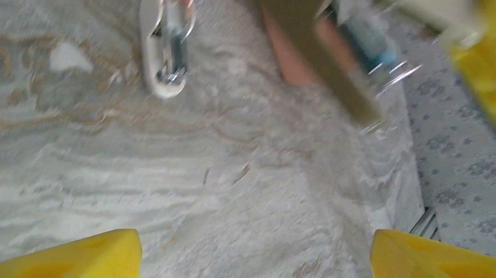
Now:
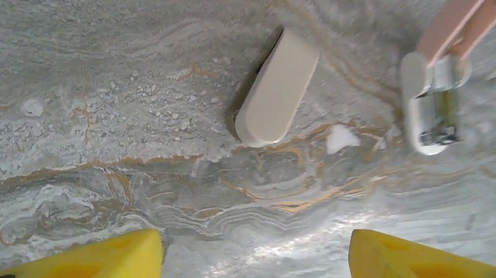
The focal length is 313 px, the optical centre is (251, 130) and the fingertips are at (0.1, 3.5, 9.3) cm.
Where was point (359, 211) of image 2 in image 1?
[88, 146]
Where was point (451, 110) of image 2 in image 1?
[183, 57]
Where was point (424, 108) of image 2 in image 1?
[160, 49]
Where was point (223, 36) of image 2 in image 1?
out of view
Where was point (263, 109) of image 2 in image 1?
out of view
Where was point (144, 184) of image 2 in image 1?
out of view
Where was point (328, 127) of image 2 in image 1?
[54, 39]
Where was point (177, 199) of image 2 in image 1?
out of view
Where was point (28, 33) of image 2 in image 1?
out of view
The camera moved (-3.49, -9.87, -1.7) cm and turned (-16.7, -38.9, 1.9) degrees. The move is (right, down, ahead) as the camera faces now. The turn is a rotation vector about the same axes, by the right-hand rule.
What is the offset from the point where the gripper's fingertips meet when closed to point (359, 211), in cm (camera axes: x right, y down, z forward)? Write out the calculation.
In image 1: (88, 146)
Lens distortion: small
Corrected for the turn = (88, 146) rotated by (16.7, 38.9, -1.9) degrees = (313, 54)
Disparity in y = 54 - 211 = -157 px
Pixels from centre = 54 - 130 = -76 px
Depth = (focal length × move down - pixels from centre × move ahead) / disparity = (313 × (-9.87) - (-76) × (-1.7)) / (-157) = (-3089.31 - 129.2) / (-157) = -3218.51 / (-157) = 20.5 cm
Right of the camera = (x - centre x) × depth / focal length = (359 - 251) × 20.5 / 313 = 7.1 cm
Down from the camera = (y - centre y) × depth / focal length = (211 - 130) × 20.5 / 313 = 5.3 cm
Offset = (right, down, depth) - fingertips = (7.1, 5.3, 20.5) - (0.1, 3.5, 9.3) = (7.0, 1.8, 11.2) cm
Would closing now pinch that exact spot? no
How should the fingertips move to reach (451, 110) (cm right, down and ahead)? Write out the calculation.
In image 1: (183, 57)
Lens distortion: small
Corrected for the turn = (183, 57) rotated by (16.7, 38.9, -1.9) degrees = (411, -67)
Disparity in y = -67 - 110 = -177 px
Pixels from centre = -67 - 130 = -197 px
Depth = (focal length × move down - pixels from centre × move ahead) / disparity = (313 × (-9.87) - (-197) × (-1.7)) / (-177) = (-3089.31 - 334.9) / (-177) = -3424.21 / (-177) = 19.3 cm
Right of the camera ≈ 12.5 cm
Down from the camera ≈ -1.2 cm
Offset = (right, down, depth) - fingertips = (12.5, -1.2, 19.3) - (0.1, 3.5, 9.3) = (12.4, -4.7, 10.0) cm
Would closing now pinch that exact spot? no
